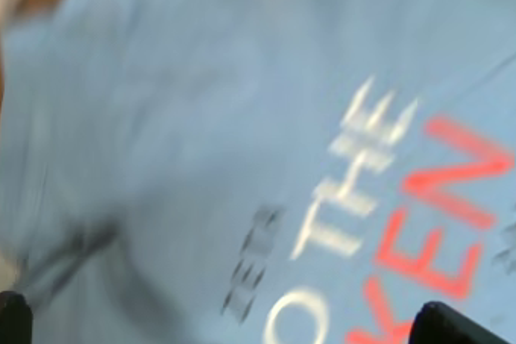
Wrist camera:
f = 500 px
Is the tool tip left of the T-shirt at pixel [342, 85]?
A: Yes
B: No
A
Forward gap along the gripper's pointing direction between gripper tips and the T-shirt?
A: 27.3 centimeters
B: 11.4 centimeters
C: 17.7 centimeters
C
